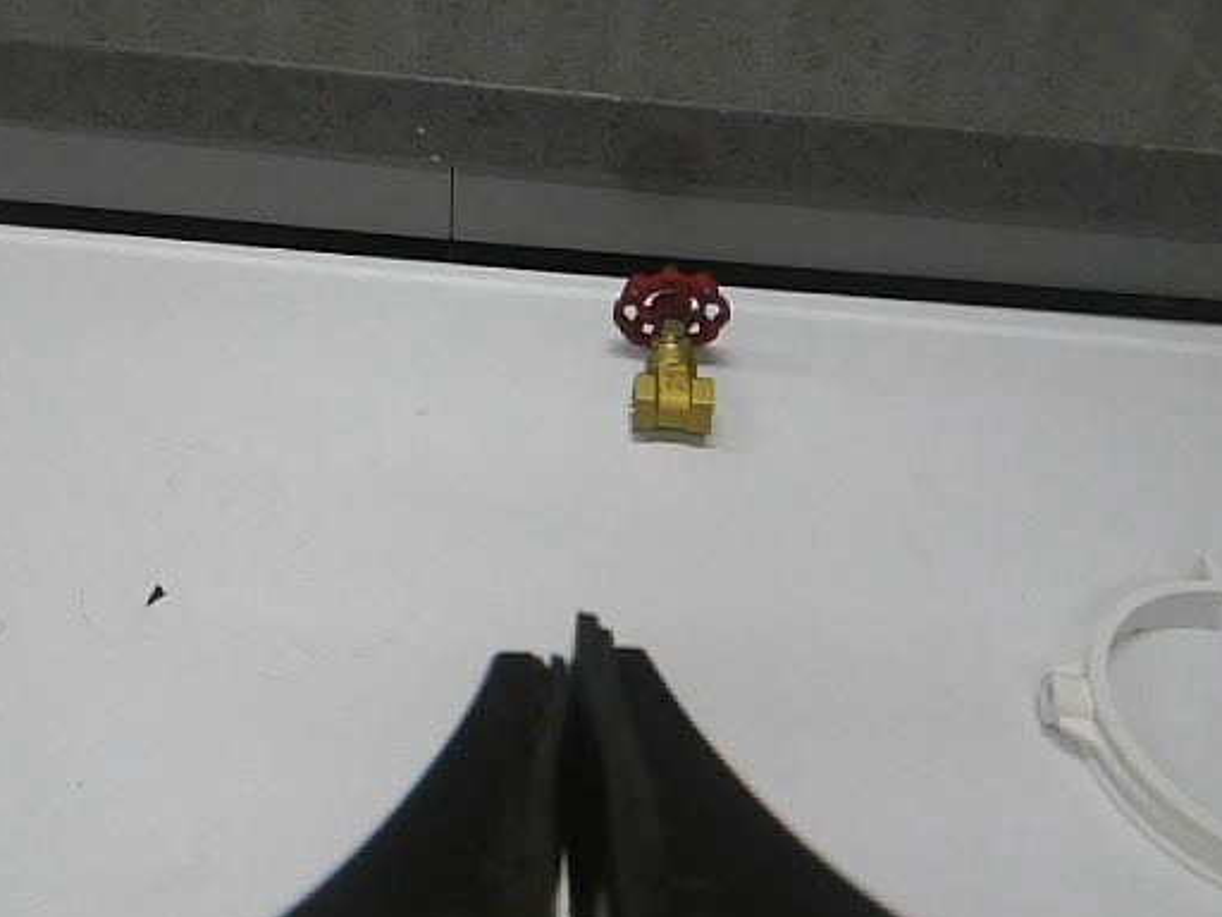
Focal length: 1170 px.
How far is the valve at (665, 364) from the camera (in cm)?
52.6
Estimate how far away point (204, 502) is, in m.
0.455
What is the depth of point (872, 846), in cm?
36.7
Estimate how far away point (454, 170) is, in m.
0.560
